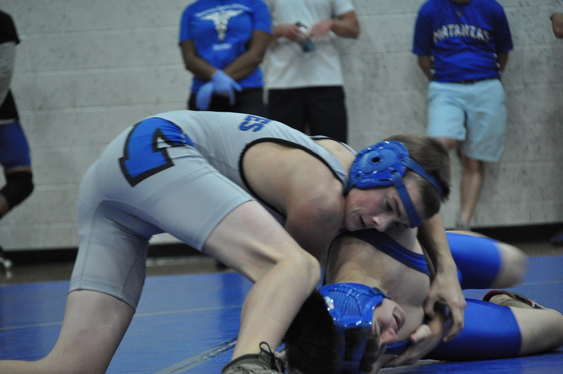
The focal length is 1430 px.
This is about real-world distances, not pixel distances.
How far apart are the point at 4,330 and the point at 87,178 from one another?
2231 millimetres

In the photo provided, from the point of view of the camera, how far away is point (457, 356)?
467 cm

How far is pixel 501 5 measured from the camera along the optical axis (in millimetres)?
11756

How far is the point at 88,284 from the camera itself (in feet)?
14.1

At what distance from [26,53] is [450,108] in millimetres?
3887

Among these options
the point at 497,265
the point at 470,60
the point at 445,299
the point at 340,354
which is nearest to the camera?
the point at 340,354

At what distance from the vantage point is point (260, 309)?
3346 millimetres

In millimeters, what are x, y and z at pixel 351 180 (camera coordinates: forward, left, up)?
(4199, -207, 19)

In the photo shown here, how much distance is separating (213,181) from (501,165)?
842 centimetres

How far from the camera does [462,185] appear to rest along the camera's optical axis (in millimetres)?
11231

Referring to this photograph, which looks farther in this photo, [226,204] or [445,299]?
[445,299]

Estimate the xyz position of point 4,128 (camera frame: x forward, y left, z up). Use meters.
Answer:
(10.31, 2.00, 0.42)

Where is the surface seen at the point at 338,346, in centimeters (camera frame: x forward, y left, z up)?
(359, -14, -40)

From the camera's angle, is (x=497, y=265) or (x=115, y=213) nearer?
(x=115, y=213)

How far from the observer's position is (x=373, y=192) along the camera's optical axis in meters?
4.07

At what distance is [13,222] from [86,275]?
823cm

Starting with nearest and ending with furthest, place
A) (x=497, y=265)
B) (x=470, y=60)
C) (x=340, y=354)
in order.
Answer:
1. (x=340, y=354)
2. (x=497, y=265)
3. (x=470, y=60)

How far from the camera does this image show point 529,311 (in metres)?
4.89

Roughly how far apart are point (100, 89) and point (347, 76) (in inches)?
83.9

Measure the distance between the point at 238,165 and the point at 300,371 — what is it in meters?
0.76

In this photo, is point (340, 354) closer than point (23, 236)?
Yes

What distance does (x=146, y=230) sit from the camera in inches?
169

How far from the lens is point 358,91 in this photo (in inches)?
472
